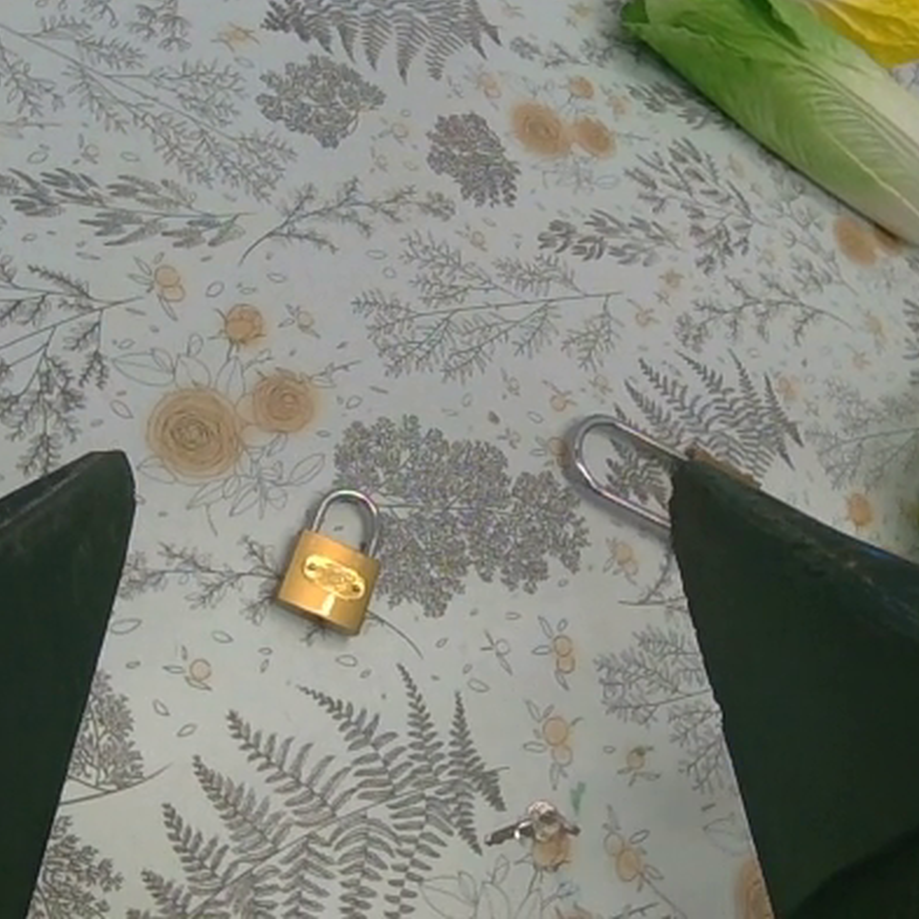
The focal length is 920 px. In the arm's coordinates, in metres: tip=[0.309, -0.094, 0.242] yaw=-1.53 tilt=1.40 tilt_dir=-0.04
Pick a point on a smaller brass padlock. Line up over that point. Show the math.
Smaller brass padlock: pixel (328, 581)
Going straight down, the gripper lands at: (120, 686)
Gap right in the image ≈ 0.072 m
Gap up in the image ≈ 0.044 m
Image right, in the arm's axes = (cos(yaw), sin(yaw)) = (cos(-1.53), sin(-1.53)) = (0.041, -0.999)
Image up, in the arm's axes = (-sin(yaw), cos(yaw)) = (0.999, 0.041)
Move = gap right · image right + gap up · image up = 0.072 · (0.041, -0.999) + 0.044 · (0.999, 0.041) = (0.047, -0.070) m
Target = tip + move = (0.309, -0.094) + (0.047, -0.070) = (0.356, -0.164) m
Distance to move = √(0.047² + (-0.070)²) = 0.084 m
Lined up before the move (within 0.02 m)? 0.084 ≥ 0.02, so no
